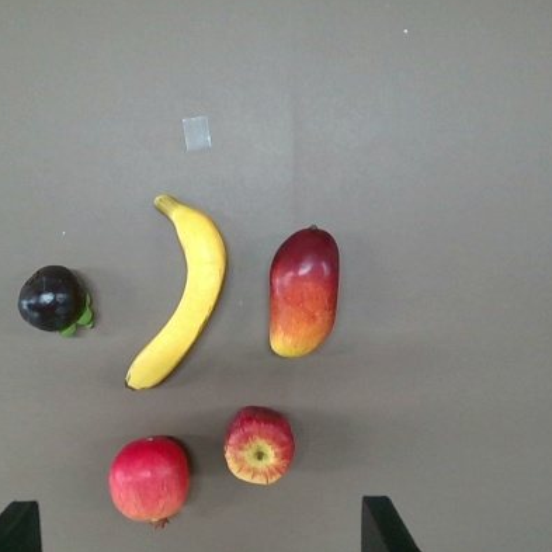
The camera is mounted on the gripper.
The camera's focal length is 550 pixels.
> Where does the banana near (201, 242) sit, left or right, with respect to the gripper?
left
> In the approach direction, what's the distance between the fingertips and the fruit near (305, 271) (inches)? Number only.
12.6
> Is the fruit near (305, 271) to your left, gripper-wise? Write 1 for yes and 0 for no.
0
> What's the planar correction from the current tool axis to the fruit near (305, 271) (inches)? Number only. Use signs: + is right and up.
(2.7, 2.5)
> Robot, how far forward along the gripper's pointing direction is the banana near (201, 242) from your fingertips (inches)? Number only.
13.9
